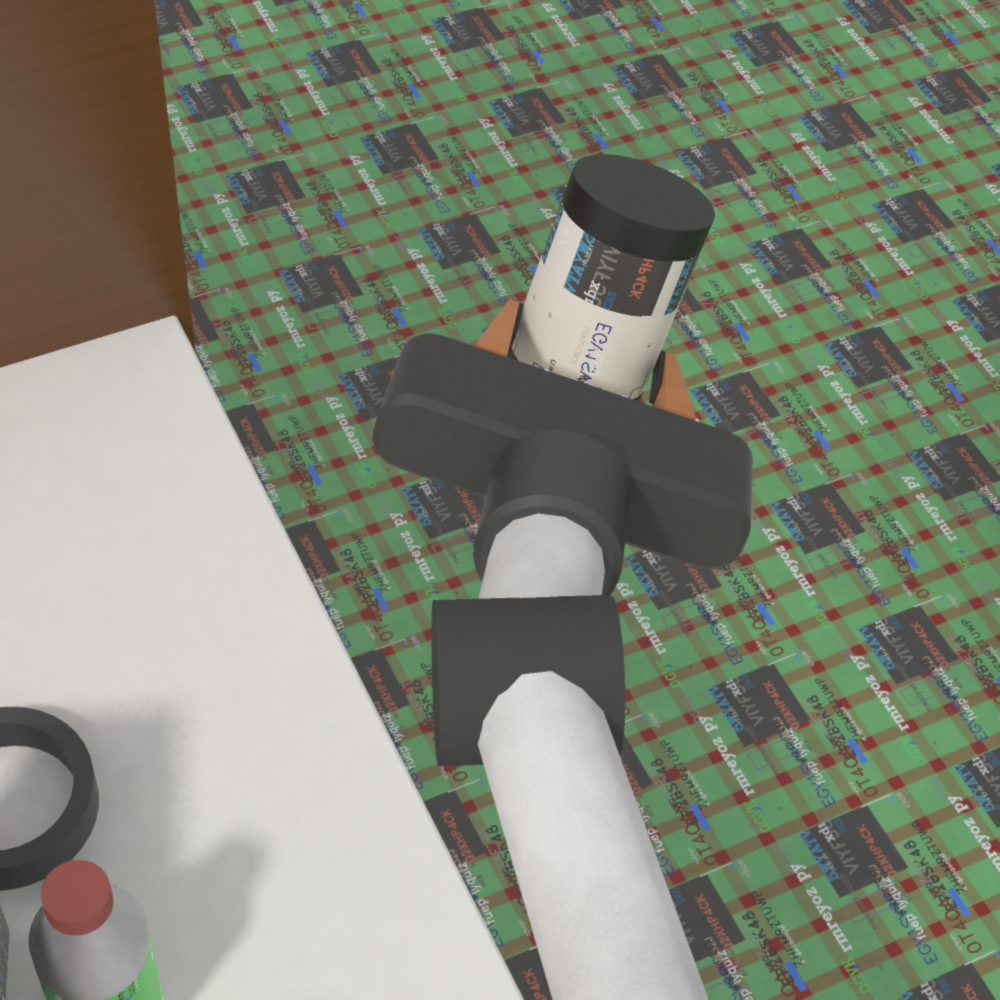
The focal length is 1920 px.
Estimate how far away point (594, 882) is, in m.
0.553
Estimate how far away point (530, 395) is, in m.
0.761
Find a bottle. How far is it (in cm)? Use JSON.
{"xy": [613, 273], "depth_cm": 80.2}
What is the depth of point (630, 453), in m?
0.748
